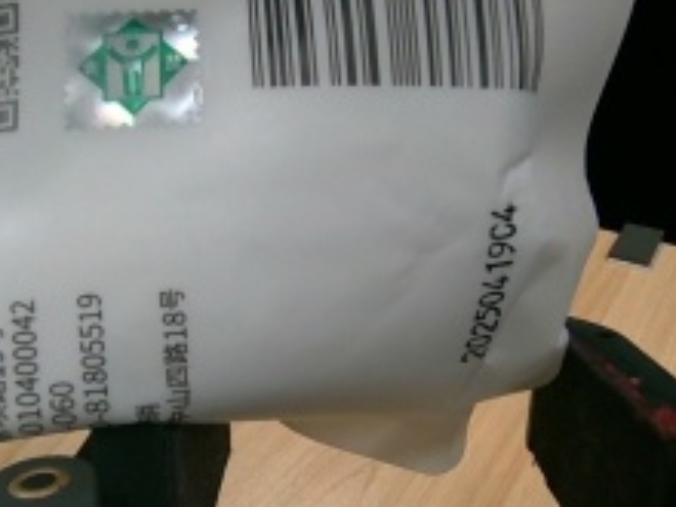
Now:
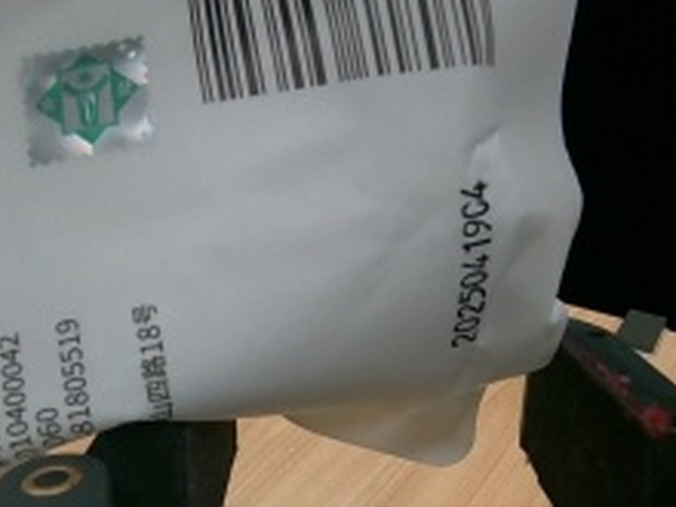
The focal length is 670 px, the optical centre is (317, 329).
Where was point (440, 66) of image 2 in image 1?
moved
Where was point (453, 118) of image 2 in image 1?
moved
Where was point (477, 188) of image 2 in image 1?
moved
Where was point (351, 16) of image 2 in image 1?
moved
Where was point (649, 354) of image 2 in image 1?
[646, 267]
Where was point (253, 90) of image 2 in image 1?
moved
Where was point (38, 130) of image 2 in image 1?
moved
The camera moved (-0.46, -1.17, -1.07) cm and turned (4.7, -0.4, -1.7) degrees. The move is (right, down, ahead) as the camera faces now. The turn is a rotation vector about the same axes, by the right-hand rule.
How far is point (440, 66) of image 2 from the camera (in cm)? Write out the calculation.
Match in image 1: it moved, so can't triangulate
Estimated depth ≈ 6.1 cm
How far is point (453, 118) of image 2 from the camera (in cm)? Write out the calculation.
Match in image 1: it moved, so can't triangulate
Estimated depth ≈ 6.1 cm
